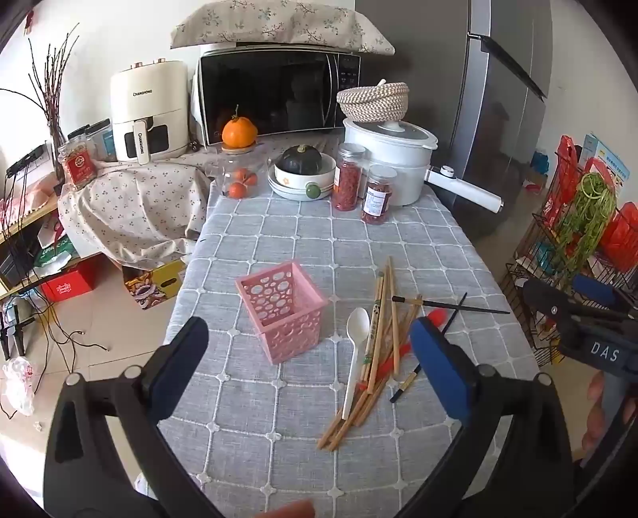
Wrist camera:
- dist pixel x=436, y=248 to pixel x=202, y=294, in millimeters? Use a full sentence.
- The distance of pixel x=436, y=248 from pixel x=202, y=294 is about 457mm.
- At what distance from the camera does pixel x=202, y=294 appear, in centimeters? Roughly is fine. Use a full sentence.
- The camera is separated from pixel x=202, y=294 by 37cm.
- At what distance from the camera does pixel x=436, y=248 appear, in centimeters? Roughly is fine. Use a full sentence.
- From the viewpoint of this photo, pixel x=436, y=248 is 47cm away.
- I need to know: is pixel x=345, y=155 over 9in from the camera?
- yes
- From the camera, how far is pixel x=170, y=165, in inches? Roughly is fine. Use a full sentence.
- Pixel x=170, y=165 appears at a camera distance of 22in.
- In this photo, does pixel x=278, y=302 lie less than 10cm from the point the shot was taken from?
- no
